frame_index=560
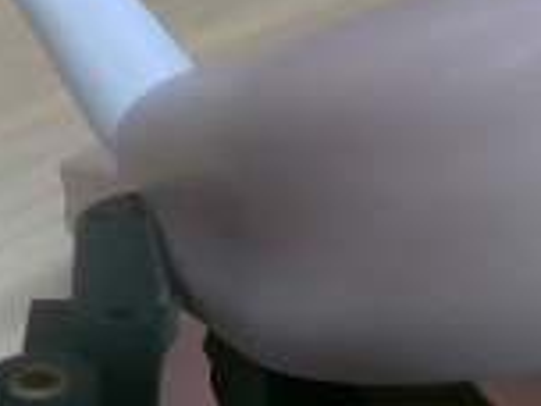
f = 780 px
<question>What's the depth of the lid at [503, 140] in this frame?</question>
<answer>About 7 centimetres from the camera.</answer>
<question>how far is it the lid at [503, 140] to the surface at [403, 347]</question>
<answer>approx 2 centimetres</answer>
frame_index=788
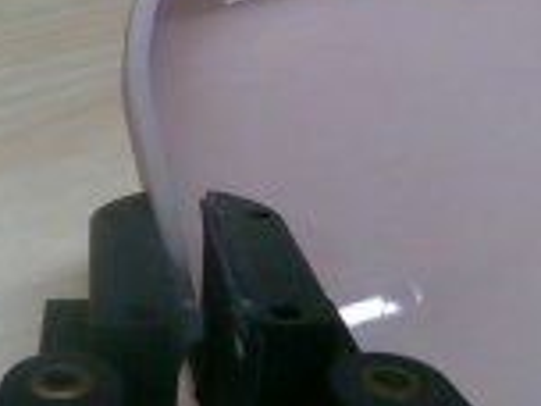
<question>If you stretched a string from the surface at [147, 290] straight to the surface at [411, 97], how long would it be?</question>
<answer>I get 11 centimetres.</answer>
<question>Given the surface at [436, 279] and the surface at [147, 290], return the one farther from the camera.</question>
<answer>Looks like the surface at [436, 279].</answer>
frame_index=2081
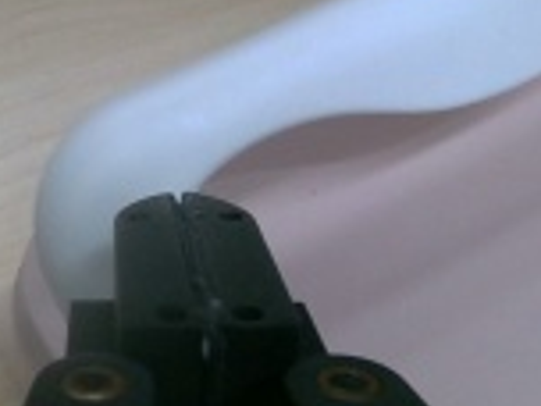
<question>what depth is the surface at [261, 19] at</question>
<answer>38 centimetres or so.</answer>
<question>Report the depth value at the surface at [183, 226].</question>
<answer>Its depth is about 11 centimetres.</answer>
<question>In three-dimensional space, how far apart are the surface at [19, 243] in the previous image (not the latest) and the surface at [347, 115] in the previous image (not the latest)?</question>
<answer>It's about 12 centimetres.</answer>
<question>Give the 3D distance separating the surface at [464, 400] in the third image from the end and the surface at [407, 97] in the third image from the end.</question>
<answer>My estimate is 3 centimetres.</answer>
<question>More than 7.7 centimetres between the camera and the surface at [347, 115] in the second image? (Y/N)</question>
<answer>Y.</answer>
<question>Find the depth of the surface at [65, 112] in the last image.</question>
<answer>33 centimetres.</answer>
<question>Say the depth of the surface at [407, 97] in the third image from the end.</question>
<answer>Looks like 6 centimetres.</answer>
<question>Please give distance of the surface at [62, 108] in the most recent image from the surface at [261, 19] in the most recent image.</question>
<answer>It's about 11 centimetres.</answer>
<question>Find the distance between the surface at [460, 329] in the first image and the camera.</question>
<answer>7 centimetres or so.</answer>
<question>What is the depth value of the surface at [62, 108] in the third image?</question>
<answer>Somewhere near 33 centimetres.</answer>
